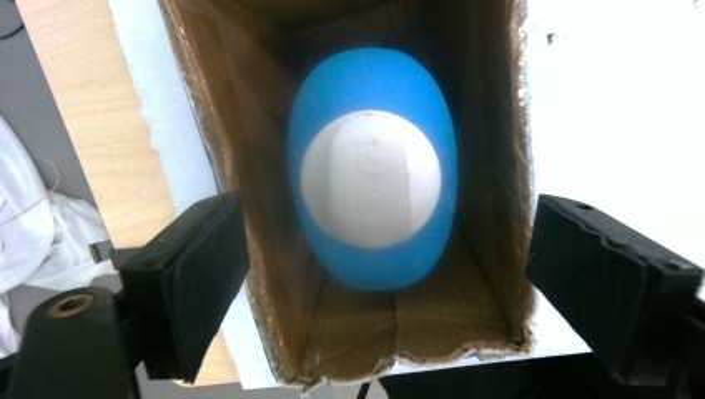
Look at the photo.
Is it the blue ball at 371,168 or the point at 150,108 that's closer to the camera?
The blue ball at 371,168.
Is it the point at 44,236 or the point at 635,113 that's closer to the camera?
The point at 635,113.
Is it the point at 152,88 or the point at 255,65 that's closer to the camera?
The point at 255,65.
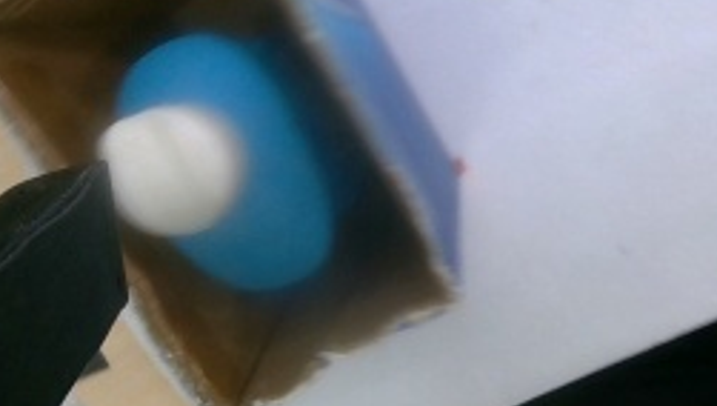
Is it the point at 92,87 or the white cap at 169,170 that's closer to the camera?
The white cap at 169,170.
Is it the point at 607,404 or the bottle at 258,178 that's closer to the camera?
The bottle at 258,178.
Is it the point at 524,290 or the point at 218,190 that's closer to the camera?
The point at 218,190.
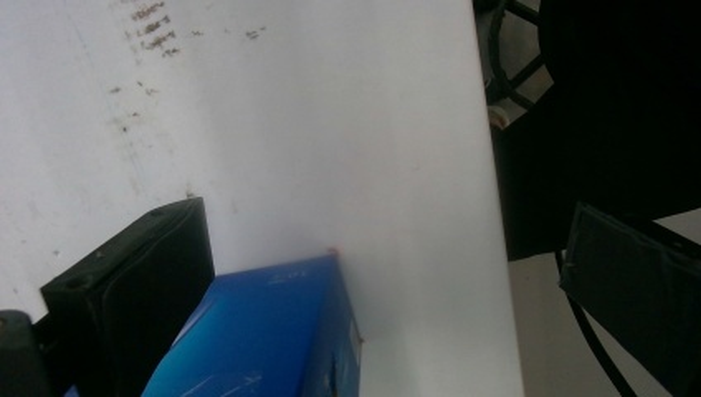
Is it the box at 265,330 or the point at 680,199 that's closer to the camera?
The box at 265,330.
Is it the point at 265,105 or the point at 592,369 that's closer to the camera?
The point at 265,105.
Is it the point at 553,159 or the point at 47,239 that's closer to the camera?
The point at 47,239.
